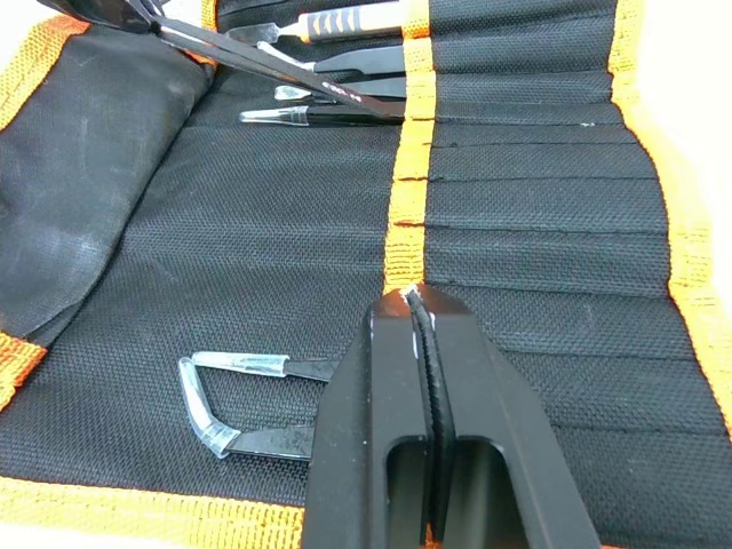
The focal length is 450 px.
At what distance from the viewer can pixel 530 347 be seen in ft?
0.314

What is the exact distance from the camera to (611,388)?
0.289 feet

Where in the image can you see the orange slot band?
(407, 172)

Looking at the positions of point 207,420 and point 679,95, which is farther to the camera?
point 679,95

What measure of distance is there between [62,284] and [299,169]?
7.3 cm

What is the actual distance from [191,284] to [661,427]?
109 millimetres

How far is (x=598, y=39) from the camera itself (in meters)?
0.149

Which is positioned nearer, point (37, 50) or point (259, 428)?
point (259, 428)

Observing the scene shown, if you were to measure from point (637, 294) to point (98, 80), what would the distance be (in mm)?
175

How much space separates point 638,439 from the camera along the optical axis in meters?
0.082

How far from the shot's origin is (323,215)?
4.91 inches

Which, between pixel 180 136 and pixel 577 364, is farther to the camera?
pixel 180 136

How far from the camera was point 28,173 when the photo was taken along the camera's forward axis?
0.131 m

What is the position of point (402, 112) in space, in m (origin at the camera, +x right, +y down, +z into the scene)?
(0.012, -0.053, 0.152)

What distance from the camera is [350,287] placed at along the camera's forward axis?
0.111m

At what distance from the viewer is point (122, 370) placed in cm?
10.5

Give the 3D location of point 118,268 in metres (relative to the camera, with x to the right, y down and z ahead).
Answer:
(-0.069, -0.001, 0.124)

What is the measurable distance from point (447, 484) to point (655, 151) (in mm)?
112
